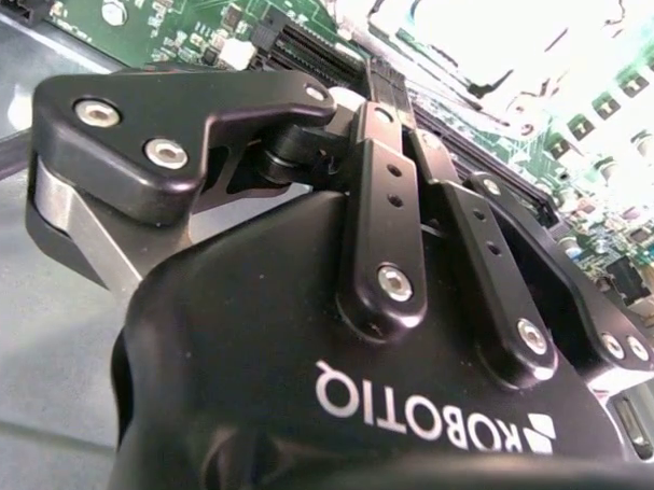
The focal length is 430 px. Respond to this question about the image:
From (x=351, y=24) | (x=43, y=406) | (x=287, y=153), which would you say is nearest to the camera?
(x=43, y=406)

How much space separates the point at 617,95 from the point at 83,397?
0.622 ft

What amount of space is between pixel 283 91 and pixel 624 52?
0.12 metres

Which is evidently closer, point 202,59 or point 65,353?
point 65,353

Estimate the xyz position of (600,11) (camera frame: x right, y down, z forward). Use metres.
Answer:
(0.084, -0.072, 0.130)

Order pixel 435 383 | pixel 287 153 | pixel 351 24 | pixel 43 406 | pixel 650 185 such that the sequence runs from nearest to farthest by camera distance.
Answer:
pixel 435 383 < pixel 43 406 < pixel 287 153 < pixel 351 24 < pixel 650 185

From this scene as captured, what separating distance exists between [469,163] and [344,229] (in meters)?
0.12

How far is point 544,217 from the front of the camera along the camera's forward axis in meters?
0.18

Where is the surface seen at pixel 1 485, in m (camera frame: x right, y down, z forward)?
(-0.055, 0.040, 0.071)

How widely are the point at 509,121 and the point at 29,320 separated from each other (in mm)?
162

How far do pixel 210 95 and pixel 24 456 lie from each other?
0.07m

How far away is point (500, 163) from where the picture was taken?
0.17 m

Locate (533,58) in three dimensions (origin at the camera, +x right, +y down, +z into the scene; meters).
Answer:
(0.068, -0.061, 0.140)

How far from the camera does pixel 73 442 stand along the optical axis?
0.263 ft

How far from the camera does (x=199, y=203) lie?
0.10 meters

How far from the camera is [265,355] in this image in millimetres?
53

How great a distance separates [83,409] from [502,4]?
0.500 ft

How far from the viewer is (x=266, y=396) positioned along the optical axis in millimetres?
49

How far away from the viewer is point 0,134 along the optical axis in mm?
112

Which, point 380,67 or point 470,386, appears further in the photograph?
point 380,67

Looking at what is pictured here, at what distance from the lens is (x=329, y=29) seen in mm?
142

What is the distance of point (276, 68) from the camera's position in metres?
0.15

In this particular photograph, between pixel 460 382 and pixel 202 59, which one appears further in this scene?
pixel 202 59
